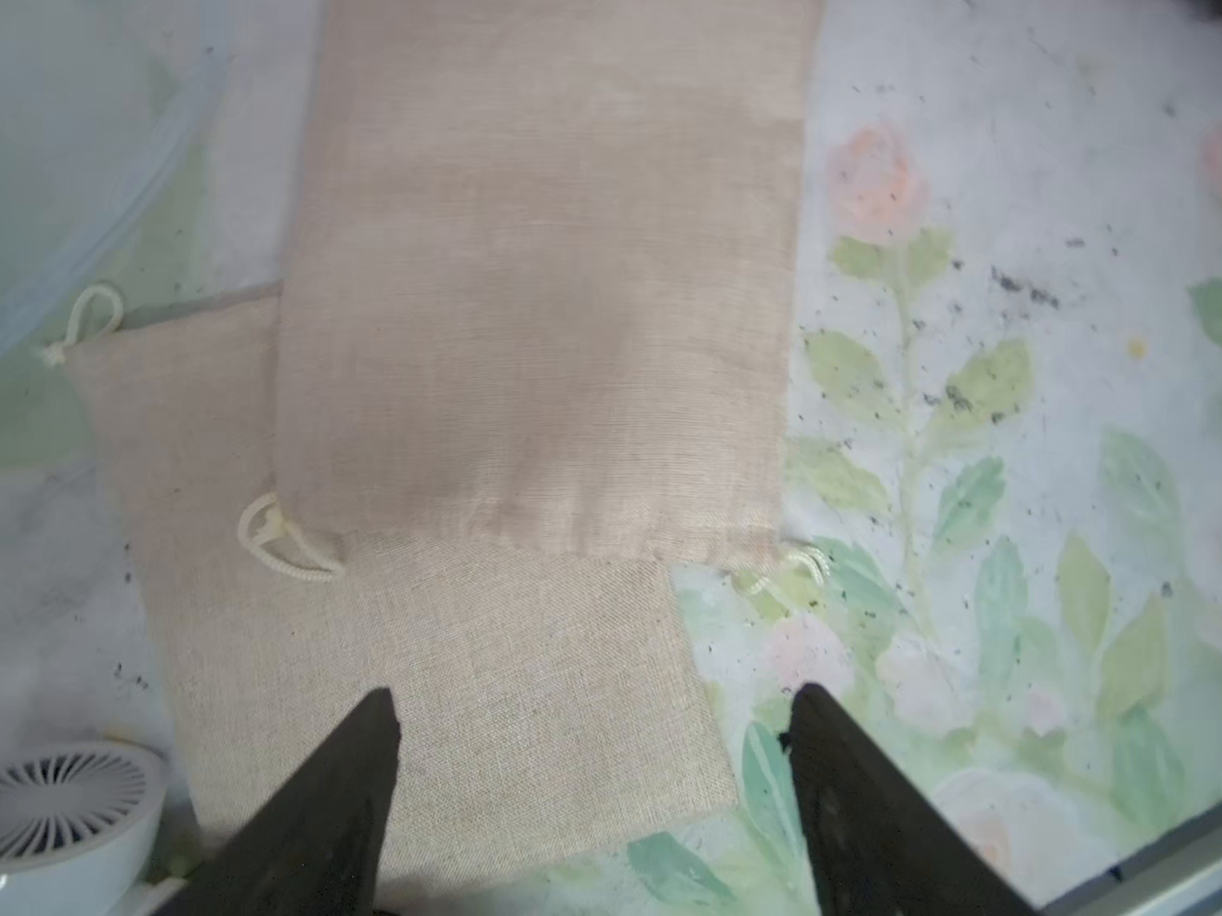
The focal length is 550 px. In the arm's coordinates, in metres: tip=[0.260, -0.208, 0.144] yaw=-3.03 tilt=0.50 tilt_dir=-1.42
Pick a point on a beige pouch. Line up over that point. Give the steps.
Beige pouch: at (485, 189)
Spot straight below the gripper: (608, 554)
Error right in the picture ≈ -0.052 m
Error up in the picture ≈ 0.142 m
Picture right, in the arm's axes = (cos(yaw), sin(yaw)) = (cos(-3.03), sin(-3.03)) = (-0.994, -0.111)
Picture up, in the arm's axes = (-sin(yaw), cos(yaw)) = (0.111, -0.994)
Move = error right × picture right + error up × picture up = -0.052 × (-0.994, -0.111) + 0.142 × (0.111, -0.994) = (0.067, -0.135) m
Goal = tip + move = (0.260, -0.208) + (0.067, -0.135) = (0.327, -0.343) m
Length of the move = √(0.067² + (-0.135)²) = 0.151 m
Lined up to begin with (within 0.02 m)? 0.151 ≥ 0.02, so no
